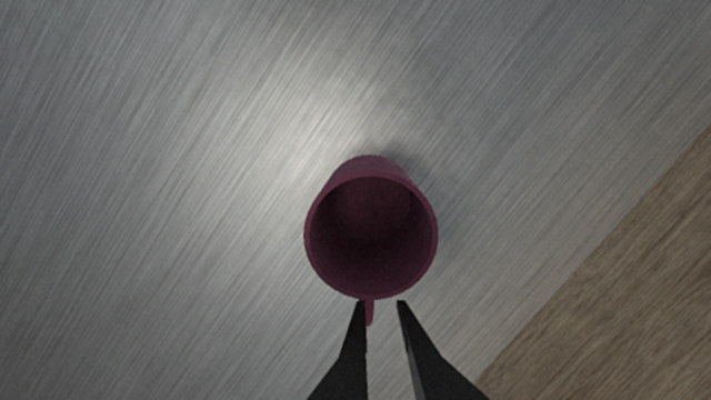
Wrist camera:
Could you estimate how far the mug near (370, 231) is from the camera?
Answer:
around 29.8 centimetres
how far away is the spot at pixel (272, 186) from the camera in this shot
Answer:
around 29.6 centimetres
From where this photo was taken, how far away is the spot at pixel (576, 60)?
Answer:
around 27.1 centimetres
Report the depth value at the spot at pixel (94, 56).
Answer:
around 28.0 centimetres
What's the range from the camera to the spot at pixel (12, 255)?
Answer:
around 31.4 centimetres
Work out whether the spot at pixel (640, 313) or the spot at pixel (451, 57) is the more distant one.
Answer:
the spot at pixel (640, 313)
